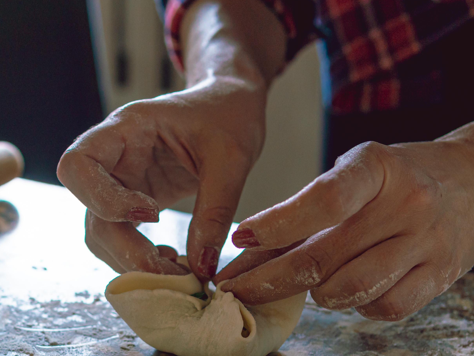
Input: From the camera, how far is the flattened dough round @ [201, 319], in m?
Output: 0.396m
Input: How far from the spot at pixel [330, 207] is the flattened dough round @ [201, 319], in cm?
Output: 8.7cm
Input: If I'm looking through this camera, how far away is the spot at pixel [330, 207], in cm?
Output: 35.4cm
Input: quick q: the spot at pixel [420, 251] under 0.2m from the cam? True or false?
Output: false
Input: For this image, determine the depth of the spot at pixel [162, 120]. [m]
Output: 0.434m
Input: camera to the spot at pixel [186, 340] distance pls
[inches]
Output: 15.7in
